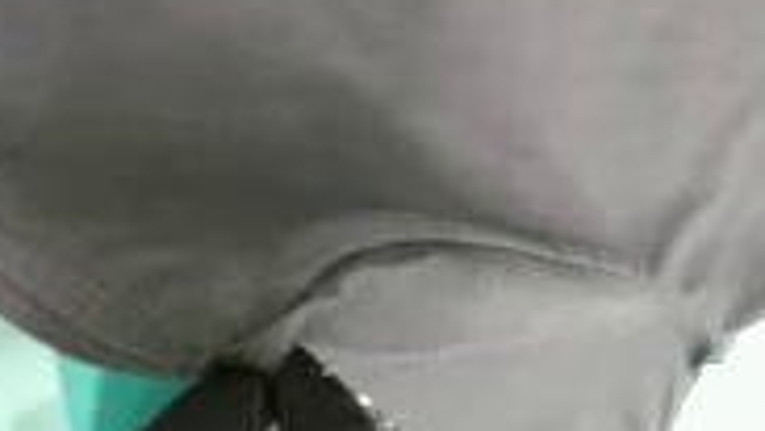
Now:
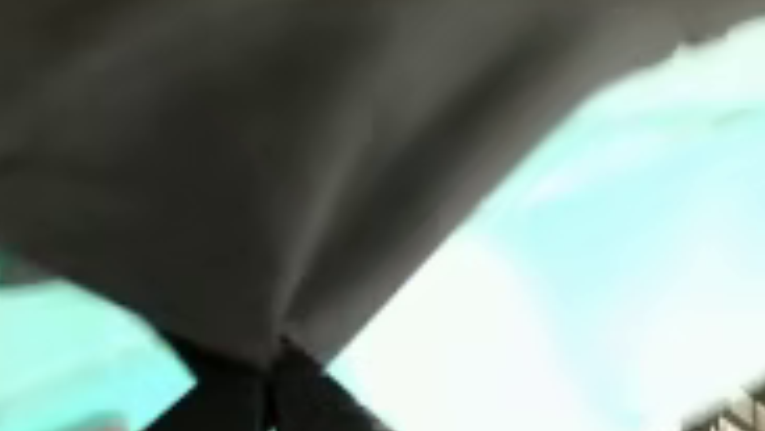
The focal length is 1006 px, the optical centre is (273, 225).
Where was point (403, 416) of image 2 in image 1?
out of view
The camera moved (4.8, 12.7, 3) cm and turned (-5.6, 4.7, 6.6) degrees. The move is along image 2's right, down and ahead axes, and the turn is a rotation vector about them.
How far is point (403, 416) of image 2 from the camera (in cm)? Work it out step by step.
Match in image 1: out of view, so can't triangulate
Depth ≈ 42.7 cm
